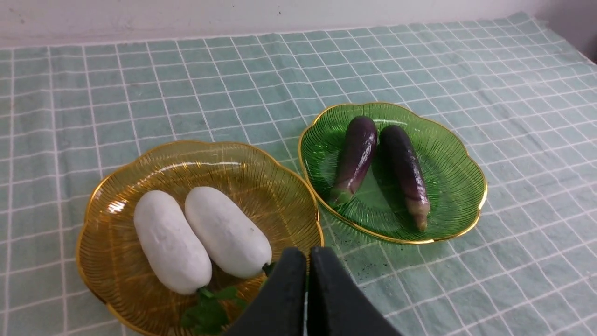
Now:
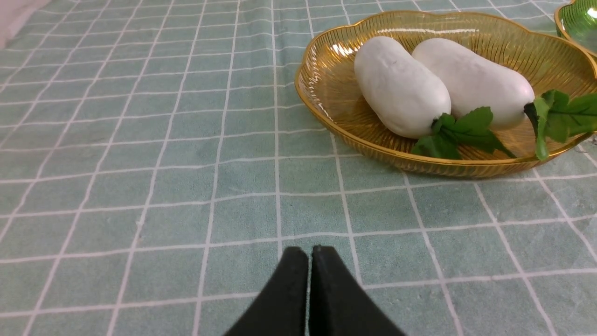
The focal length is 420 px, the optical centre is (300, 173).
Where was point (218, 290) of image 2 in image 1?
out of view
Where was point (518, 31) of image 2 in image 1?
[271, 165]
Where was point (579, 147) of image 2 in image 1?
hidden
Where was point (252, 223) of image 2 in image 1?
out of view
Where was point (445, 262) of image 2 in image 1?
out of view
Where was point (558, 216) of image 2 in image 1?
out of view
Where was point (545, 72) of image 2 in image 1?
[289, 202]
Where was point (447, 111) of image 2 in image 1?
[207, 280]
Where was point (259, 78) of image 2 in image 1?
[43, 221]
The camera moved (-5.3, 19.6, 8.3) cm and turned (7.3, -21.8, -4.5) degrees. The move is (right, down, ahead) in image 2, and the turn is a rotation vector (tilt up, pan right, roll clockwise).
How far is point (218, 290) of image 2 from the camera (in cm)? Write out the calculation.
In image 1: out of view, so can't triangulate
Estimated depth ≈ 24.7 cm
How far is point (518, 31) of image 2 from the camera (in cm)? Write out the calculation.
In image 1: (271, 165)
Lens distortion: small
Without the rotation = (271, 165) rotated by (-7.3, 21.8, 4.5) degrees = (434, 224)
Shift in y = 224 − 31 = 193 px
Pixels from centre = 224 − 173 = 51 px
Depth = (focal length × move down − pixels from centre × move ahead) ÷ shift = (420 × 19.6 − 51 × 8.3) ÷ 193 = (8232 − 423.3) ÷ 193 = 7808.7 ÷ 193 = 40.5 cm
